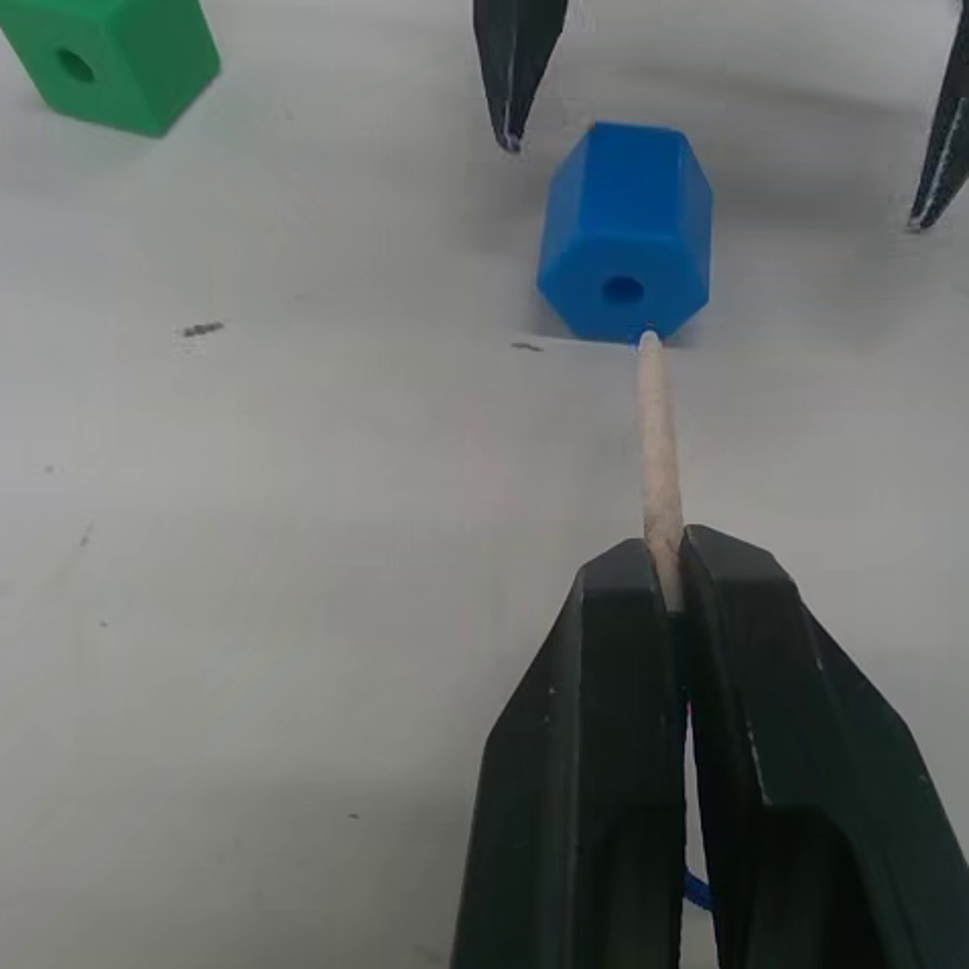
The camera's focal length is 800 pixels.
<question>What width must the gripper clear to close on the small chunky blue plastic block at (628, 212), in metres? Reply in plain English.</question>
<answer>To fit around the small chunky blue plastic block at (628, 212), the fingers should spread 0.031 m.</answer>
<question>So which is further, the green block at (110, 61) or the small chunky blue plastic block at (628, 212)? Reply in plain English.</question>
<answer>Looking at the green block at (110, 61) and the small chunky blue plastic block at (628, 212), the one further back is the green block.</answer>
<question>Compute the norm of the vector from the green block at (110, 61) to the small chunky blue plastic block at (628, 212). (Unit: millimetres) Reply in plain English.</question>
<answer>The distance separating the green block at (110, 61) and the small chunky blue plastic block at (628, 212) is roughly 118 mm.</answer>
